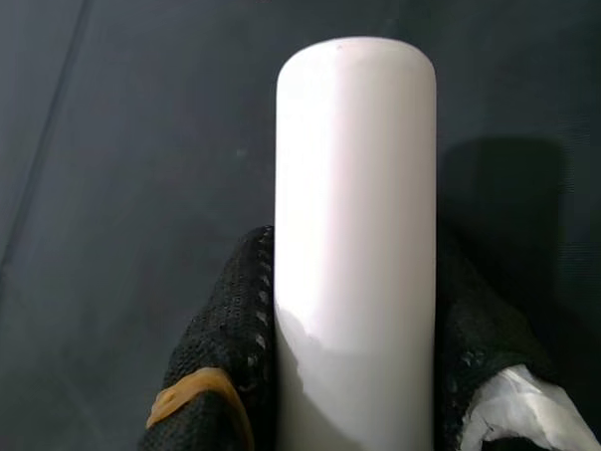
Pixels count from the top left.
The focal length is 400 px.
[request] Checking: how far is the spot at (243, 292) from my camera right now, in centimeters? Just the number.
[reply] 6.9
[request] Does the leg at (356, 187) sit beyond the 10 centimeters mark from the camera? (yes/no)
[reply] No
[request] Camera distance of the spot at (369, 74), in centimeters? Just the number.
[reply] 6.7
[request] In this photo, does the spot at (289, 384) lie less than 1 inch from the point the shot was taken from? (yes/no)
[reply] No
